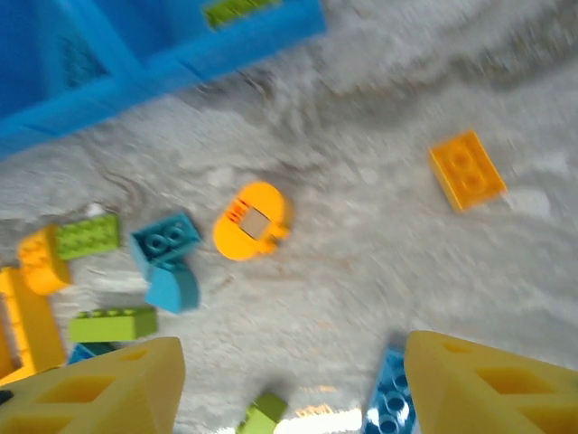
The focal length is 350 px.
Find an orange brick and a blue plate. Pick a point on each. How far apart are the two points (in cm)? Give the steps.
Orange brick: pixel (467, 168), depth ~ 23.6 cm
Blue plate: pixel (393, 398), depth ~ 24.0 cm
Gap in the image plane ~ 16.4 cm
Depth gap = 24.0 - 23.6 = 0.4 cm
Distance = sqrt(gap in the image plane**2 + depth gap**2) = sqrt(16.4**2 + 0.4**2) = 16.4 cm
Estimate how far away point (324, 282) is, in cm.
27.3
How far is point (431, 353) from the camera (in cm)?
7.8
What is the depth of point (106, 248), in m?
0.317
